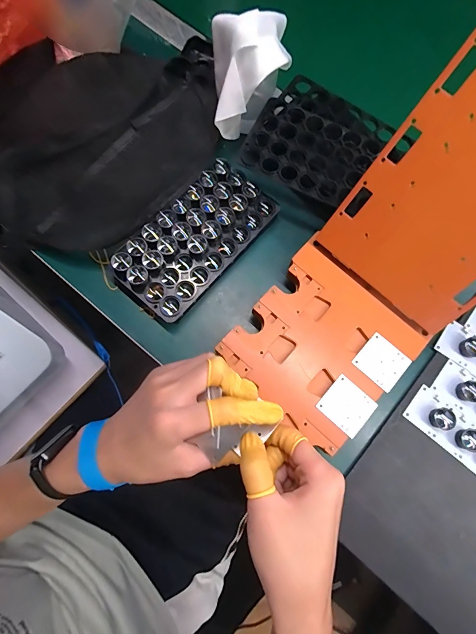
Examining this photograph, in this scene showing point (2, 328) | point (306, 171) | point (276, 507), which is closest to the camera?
point (276, 507)

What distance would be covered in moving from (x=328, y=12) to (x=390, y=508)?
0.97 m

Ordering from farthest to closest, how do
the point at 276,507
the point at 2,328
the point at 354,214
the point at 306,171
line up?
the point at 2,328 → the point at 306,171 → the point at 354,214 → the point at 276,507

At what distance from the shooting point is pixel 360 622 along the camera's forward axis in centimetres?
77.4

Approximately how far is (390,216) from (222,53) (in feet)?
0.87

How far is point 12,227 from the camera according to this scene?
40.8 centimetres

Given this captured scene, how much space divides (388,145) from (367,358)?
20.5cm

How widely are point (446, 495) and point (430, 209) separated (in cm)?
29.7

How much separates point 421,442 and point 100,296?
0.40 meters

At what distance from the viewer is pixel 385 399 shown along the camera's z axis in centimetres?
38.0

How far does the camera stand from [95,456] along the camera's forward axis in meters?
0.27

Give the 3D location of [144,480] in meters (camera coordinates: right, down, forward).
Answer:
(-0.074, 0.129, 0.265)

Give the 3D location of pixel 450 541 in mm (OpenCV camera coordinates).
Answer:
(219, 231, 346)

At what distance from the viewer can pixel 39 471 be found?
285 millimetres

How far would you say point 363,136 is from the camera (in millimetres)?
398

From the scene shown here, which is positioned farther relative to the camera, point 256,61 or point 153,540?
point 153,540

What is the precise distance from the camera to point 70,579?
40.8 cm

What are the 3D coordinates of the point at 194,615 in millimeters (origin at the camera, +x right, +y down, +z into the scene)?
(-60, 411, 461)

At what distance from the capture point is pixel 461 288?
320 mm

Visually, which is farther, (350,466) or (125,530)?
(125,530)

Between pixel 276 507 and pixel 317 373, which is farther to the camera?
pixel 317 373

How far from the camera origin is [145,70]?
1.380 ft

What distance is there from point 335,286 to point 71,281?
0.31 m
